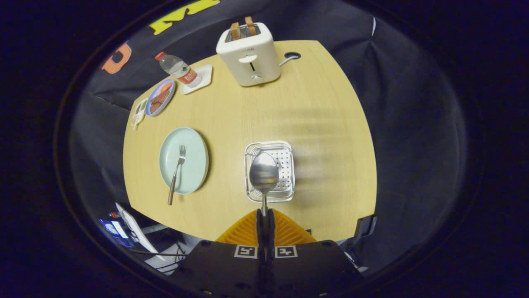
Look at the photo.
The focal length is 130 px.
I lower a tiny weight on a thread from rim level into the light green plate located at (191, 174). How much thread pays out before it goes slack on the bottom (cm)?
2.1
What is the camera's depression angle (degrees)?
77
